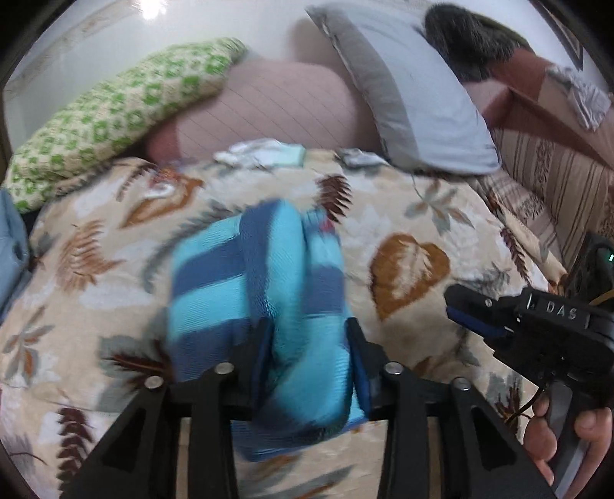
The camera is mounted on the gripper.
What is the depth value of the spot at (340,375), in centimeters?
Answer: 9.0 cm
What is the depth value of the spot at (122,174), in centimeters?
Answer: 35.4 cm
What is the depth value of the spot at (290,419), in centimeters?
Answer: 8.0 cm
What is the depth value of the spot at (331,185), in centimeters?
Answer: 39.5 cm
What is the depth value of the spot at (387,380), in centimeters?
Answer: 7.2 cm
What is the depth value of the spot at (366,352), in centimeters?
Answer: 8.9 cm
